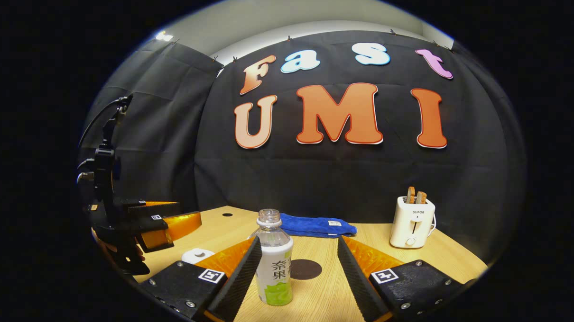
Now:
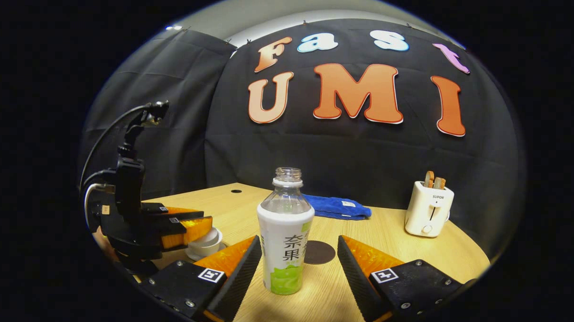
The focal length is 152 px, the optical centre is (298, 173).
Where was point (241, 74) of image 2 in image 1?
[227, 96]
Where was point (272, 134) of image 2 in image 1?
[259, 159]
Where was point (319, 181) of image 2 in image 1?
[306, 203]
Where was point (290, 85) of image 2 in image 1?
[274, 109]
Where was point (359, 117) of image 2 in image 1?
[341, 140]
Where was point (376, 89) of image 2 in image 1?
[356, 110]
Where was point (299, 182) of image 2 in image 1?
[278, 222]
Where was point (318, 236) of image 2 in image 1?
[306, 255]
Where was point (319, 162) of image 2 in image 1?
[304, 184]
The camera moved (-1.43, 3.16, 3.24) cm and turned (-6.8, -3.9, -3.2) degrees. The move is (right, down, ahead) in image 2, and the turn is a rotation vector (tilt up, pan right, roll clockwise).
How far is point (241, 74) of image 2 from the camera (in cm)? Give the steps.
Match in image 1: (227, 96)
Lens distortion: too large to triangulate
Depth by eye ≈ 73.7 cm
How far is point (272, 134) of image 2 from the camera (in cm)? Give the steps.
Match in image 1: (259, 159)
Lens distortion: too large to triangulate
Depth by eye ≈ 65.5 cm
